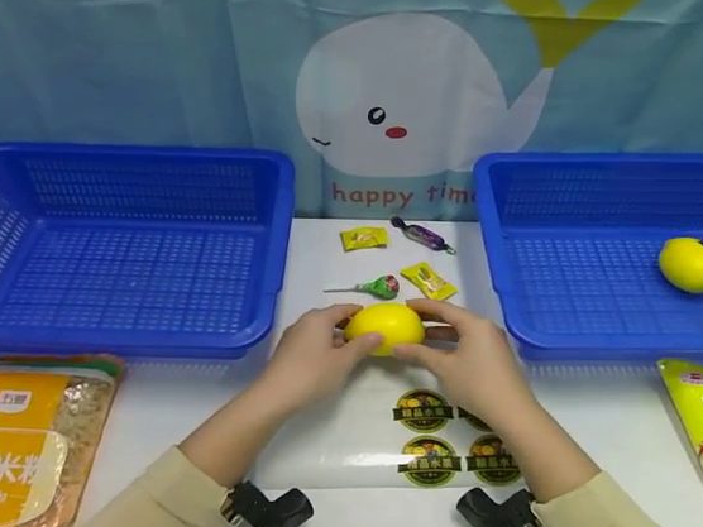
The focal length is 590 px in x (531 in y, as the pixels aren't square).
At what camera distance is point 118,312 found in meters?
0.618

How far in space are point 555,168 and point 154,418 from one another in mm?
511

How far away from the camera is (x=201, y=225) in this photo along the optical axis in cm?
70.4

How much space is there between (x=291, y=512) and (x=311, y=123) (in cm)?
39.9

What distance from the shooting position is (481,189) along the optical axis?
0.607m

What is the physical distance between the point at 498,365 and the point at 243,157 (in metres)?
0.352

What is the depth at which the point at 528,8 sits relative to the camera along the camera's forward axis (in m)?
0.505

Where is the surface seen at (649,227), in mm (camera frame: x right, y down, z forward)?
(364, -49, 716)

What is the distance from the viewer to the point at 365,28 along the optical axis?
0.513 metres

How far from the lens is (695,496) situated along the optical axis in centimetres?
51.7

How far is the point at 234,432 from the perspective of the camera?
1.398 feet

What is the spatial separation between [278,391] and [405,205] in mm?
339

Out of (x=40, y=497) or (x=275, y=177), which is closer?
(x=40, y=497)

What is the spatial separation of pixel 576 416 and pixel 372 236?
0.302 metres

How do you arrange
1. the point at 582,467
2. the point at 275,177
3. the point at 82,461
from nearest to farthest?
the point at 582,467, the point at 82,461, the point at 275,177

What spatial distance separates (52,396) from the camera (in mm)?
523

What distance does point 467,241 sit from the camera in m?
0.696

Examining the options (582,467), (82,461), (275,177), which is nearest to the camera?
(582,467)

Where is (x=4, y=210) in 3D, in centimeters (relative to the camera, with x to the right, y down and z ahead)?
(-38.6, -6.6, 65.4)

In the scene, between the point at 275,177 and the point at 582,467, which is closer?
the point at 582,467

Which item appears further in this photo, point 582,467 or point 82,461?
point 82,461

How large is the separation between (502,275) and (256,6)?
39.5 centimetres

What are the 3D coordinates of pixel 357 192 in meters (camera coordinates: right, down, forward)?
(0.008, -0.093, 0.684)
